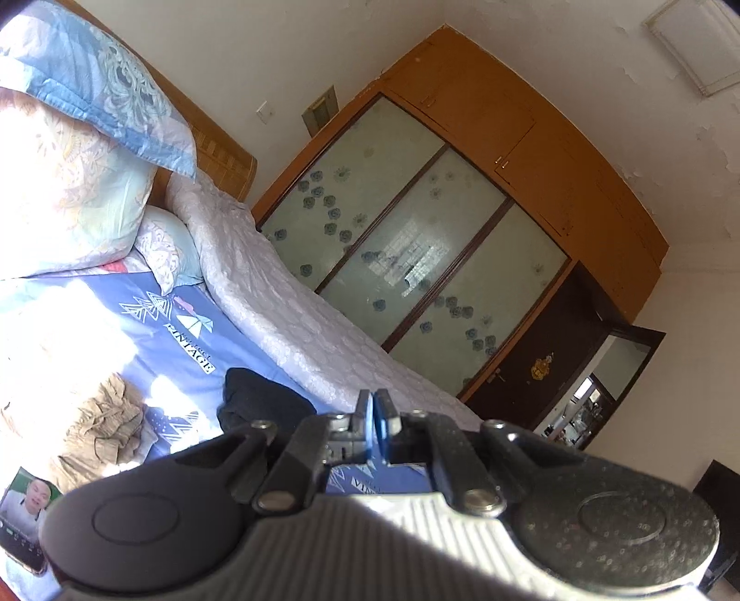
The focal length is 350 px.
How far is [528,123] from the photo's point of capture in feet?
7.245

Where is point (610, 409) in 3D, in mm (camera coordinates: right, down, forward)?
(1700, 651, 2077)

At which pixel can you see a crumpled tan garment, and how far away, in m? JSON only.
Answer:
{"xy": [104, 416], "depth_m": 0.312}

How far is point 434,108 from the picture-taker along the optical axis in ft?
7.312

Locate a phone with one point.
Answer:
(23, 523)

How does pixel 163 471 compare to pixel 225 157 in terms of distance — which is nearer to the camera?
pixel 163 471

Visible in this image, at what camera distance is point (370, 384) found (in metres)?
1.273

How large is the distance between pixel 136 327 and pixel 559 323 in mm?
2801

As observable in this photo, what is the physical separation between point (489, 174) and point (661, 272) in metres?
1.832

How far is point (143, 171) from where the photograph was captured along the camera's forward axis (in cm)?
65.3

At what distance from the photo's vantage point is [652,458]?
1426 millimetres

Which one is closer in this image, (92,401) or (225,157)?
(92,401)

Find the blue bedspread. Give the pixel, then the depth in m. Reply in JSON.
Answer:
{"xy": [153, 342], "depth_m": 0.636}

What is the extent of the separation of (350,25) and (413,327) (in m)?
2.041

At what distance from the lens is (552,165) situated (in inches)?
88.41

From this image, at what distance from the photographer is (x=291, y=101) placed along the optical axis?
5.363 ft

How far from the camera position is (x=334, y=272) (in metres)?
2.462

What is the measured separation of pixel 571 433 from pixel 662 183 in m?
2.311

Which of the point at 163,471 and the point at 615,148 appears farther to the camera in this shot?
the point at 615,148

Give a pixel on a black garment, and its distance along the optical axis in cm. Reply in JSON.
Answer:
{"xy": [259, 402], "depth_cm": 70.2}

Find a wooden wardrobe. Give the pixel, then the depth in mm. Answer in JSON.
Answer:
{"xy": [416, 241], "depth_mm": 2421}

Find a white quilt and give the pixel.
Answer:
[296,319]

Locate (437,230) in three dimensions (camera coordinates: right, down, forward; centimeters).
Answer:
(41.2, -65.1, 240.4)
